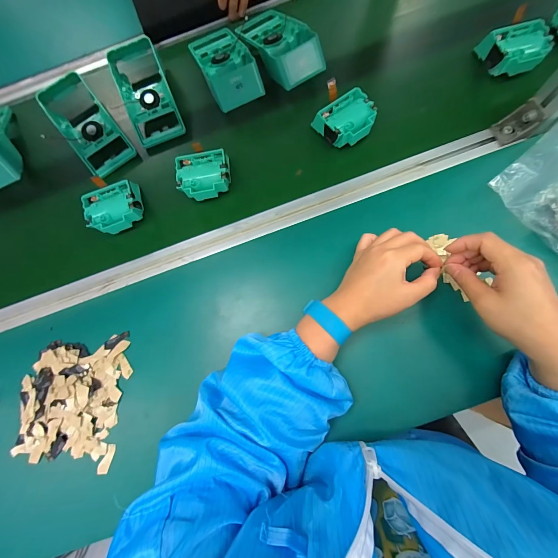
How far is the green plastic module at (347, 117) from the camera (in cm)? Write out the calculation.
Opposite edges: (323, 137), (373, 101)
Physical size ≈ 9.3 cm
Apparent size = √((373 - 323)² + (137 - 101)²) = 62 px
Focal length ≈ 290 px
Distance = focal length · physical size / apparent size = 290 · 9.3 / 62 = 43.5 cm
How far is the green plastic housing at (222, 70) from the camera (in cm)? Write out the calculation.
Opposite edges: (211, 33), (247, 103)
Physical size ≈ 13.3 cm
Apparent size = √((247 - 211)² + (103 - 33)²) = 79 px
Distance = focal length · physical size / apparent size = 290 · 13.3 / 79 = 48.8 cm
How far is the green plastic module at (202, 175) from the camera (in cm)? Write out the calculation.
Opposite edges: (175, 176), (230, 176)
Physical size ≈ 8.5 cm
Apparent size = 230 - 175 = 55 px
Distance = focal length · physical size / apparent size = 290 · 8.5 / 55 = 44.8 cm
